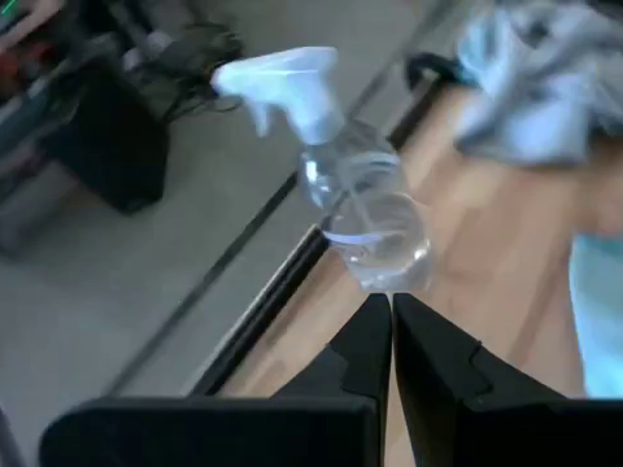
Between point x=29, y=443 and point x=351, y=375, the one closer to the camera is point x=351, y=375.
Of point x=261, y=252 and point x=366, y=31, the shallower in depth is point x=261, y=252.
Between point x=29, y=443 and point x=342, y=79, the distance is 2.21 metres.
In the depth comparison of point x=342, y=79 and point x=431, y=427, the closer one is point x=431, y=427.
The range from the camera to point x=484, y=235 is 0.41 metres.
